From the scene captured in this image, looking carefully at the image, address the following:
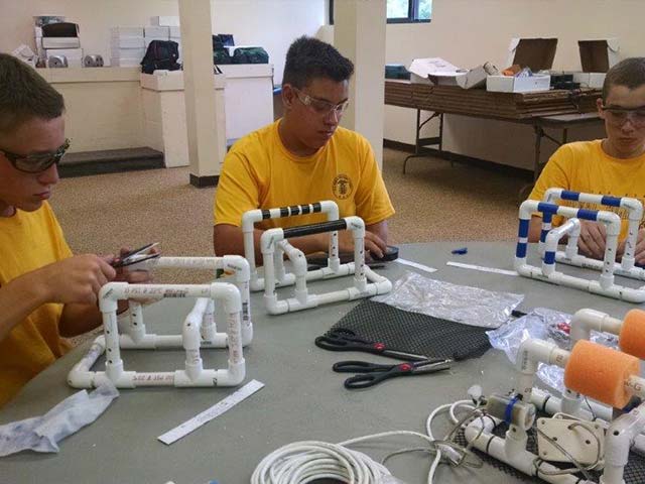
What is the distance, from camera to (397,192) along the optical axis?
17.5 feet

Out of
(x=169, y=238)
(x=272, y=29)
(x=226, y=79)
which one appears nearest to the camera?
(x=169, y=238)

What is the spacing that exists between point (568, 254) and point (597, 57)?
368 cm

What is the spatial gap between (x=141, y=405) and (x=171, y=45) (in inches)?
229

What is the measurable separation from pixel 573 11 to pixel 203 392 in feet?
16.3

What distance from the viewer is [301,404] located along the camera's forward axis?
101cm

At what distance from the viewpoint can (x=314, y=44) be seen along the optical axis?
178 centimetres

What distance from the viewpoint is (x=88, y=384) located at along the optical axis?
105 centimetres

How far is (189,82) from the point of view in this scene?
17.1 ft

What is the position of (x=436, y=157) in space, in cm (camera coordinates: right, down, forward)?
(126, -93, 667)

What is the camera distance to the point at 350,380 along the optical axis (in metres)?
1.07

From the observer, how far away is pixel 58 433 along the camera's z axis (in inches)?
36.0

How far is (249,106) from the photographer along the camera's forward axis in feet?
23.4

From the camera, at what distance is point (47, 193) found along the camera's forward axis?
1164mm

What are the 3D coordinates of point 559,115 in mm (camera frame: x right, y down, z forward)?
(1706, -909, 4352)

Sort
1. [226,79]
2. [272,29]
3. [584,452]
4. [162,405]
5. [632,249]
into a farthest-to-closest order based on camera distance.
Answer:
[272,29]
[226,79]
[632,249]
[162,405]
[584,452]

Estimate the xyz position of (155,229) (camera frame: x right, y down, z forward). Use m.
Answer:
(-1.19, -0.09, 4.33)

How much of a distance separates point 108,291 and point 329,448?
460 mm

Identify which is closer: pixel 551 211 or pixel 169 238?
pixel 551 211

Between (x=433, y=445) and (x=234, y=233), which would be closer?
(x=433, y=445)

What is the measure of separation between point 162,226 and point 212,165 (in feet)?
4.02

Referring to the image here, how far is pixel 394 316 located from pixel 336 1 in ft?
9.16

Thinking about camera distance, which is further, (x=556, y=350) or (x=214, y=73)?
(x=214, y=73)
